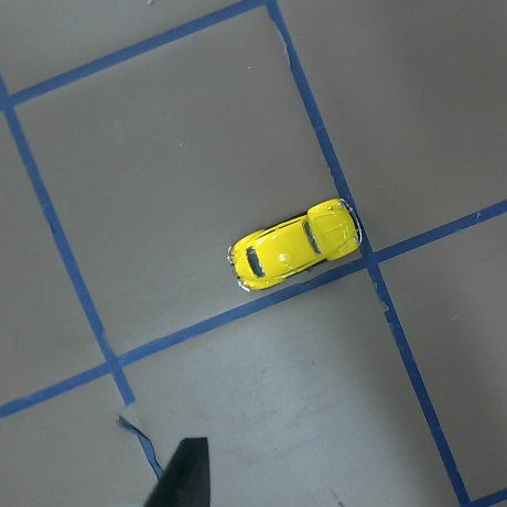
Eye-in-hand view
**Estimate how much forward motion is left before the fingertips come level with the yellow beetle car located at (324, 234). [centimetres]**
25.7

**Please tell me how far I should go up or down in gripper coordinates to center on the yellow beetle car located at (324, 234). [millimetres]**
up: 55

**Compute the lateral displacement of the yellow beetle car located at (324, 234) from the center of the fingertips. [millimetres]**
left: 12

